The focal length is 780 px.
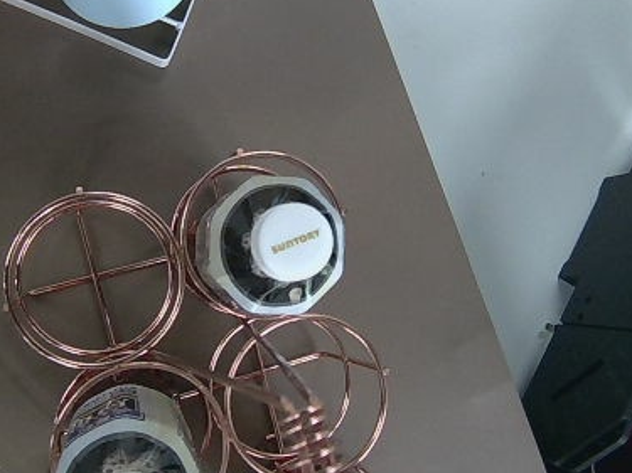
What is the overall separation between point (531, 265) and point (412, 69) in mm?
195

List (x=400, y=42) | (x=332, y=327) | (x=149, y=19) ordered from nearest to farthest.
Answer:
1. (x=149, y=19)
2. (x=332, y=327)
3. (x=400, y=42)

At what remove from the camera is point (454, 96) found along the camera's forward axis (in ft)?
2.22

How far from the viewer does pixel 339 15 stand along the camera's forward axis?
544 millimetres

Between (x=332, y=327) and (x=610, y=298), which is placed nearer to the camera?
(x=332, y=327)

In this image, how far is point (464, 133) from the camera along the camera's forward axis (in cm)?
67.7

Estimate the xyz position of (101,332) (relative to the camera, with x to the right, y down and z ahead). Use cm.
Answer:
(-13.5, 6.1, 48.9)

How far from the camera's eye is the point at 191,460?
32.0 centimetres

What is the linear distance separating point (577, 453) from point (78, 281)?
359 millimetres

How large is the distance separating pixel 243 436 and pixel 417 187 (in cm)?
20.7

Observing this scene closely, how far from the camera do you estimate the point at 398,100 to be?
1.810ft

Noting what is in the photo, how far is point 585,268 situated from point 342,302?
0.790ft

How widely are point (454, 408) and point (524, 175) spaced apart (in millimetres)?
237

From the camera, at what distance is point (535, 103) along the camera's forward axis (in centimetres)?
69.8

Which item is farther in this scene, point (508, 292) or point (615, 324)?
point (508, 292)

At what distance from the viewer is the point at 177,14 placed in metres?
0.51

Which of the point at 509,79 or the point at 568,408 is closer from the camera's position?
the point at 568,408

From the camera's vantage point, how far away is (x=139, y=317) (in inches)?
19.52

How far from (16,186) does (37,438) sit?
0.517 ft

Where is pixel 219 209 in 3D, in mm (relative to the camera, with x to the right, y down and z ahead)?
(-41, -12, 336)

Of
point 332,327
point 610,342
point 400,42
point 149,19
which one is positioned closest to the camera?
point 149,19

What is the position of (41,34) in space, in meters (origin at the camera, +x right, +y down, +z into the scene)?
(-0.175, -0.129, 0.489)

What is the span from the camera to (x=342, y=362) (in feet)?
1.74
